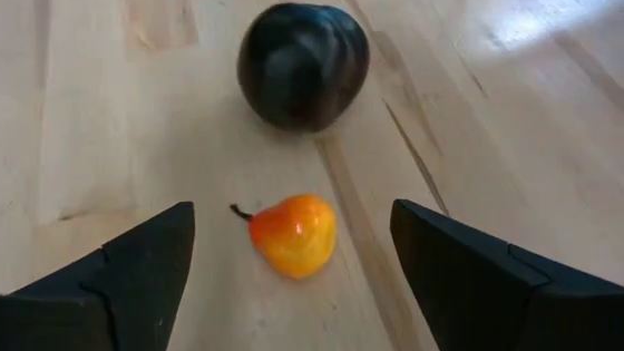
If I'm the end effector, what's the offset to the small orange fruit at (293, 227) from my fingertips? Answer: left by 0.001 m, down by 0.013 m and forward by 0.019 m
